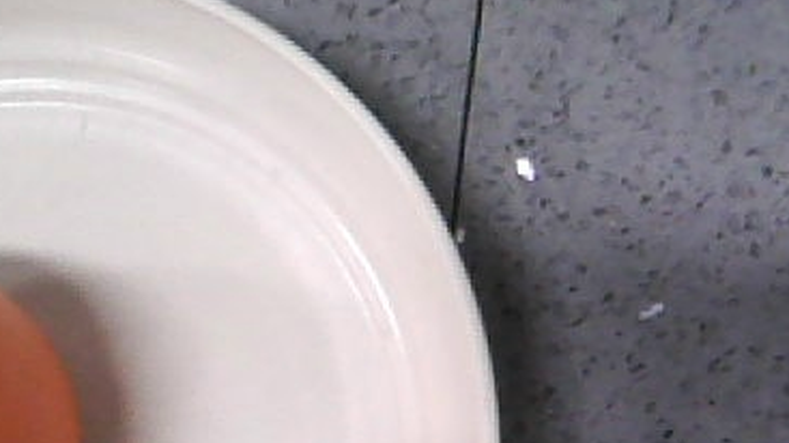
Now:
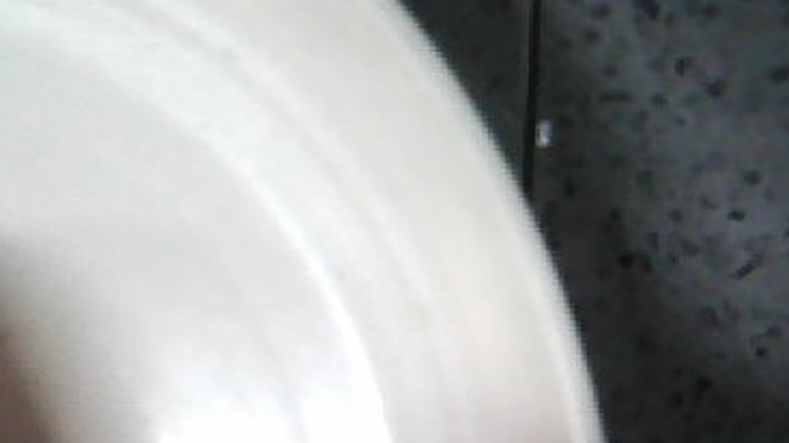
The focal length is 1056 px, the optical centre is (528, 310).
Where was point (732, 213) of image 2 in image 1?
[569, 286]
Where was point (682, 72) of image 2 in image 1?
[544, 203]
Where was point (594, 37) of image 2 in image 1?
[493, 181]
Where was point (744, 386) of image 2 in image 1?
[573, 389]
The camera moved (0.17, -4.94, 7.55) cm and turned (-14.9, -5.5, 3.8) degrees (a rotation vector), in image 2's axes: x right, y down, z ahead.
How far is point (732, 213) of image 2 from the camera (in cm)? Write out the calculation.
Same point in image 1: (569, 286)
Lens distortion: small
With the camera's turn undone = (569, 286) rotated by (14.9, 5.5, -3.8) degrees = (664, -5)
Parallax in y = -5 - 213 = -218 px
Pixels from centre = -5 - 310 = -315 px
Depth = (focal length * move down - pixels from centre * move ahead) / parallax = (1056 * (-4.94) - (-315) * 7.55) / (-218) = (-5216.64 - (-2378.25)) / (-218) = -2838.39 / (-218) = 13.0 cm
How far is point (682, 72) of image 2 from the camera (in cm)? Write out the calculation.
Same point in image 1: (544, 203)
Lens distortion: small
With the camera's turn undone = (544, 203) rotated by (14.9, 5.5, -3.8) degrees = (633, -95)
Parallax in y = -95 - 72 = -167 px
Pixels from centre = -95 - 310 = -405 px
Depth = (focal length * move down - pixels from centre * move ahead) / parallax = (1056 * (-4.94) - (-405) * 7.55) / (-167) = (-5216.64 - (-3057.75)) / (-167) = -2158.89 / (-167) = 12.9 cm
